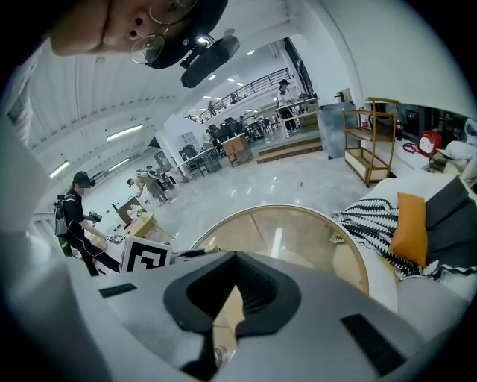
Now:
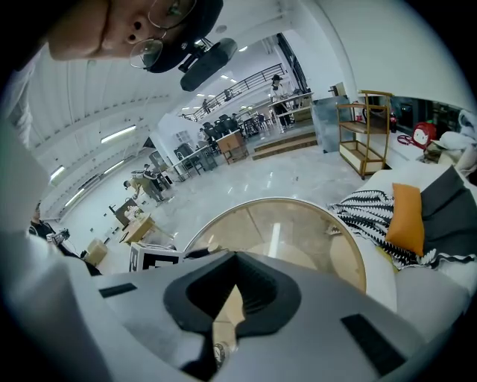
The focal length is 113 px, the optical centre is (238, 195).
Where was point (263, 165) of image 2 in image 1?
[267, 169]
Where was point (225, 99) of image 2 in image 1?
[231, 102]
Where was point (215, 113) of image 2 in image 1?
[221, 115]
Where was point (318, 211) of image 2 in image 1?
[322, 219]
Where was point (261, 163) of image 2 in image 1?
[265, 167]
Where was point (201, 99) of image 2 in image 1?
[207, 101]
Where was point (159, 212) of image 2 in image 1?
[162, 212]
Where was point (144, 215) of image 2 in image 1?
[146, 215]
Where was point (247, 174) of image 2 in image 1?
[251, 178]
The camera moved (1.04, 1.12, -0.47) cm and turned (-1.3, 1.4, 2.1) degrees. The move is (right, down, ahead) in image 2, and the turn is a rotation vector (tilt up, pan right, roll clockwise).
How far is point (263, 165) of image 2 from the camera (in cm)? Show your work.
In image 1: (267, 169)
Lens distortion: small
Without the rotation = (267, 169) rotated by (1.3, -1.4, -2.1) degrees = (263, 165)
Parallax in x = 263 − 263 = 0 px, too small to triangulate
Depth by eye ≈ 202.1 cm
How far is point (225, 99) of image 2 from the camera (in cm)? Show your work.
In image 1: (231, 102)
Lens distortion: too large to triangulate
Depth by eye ≈ 379.1 cm
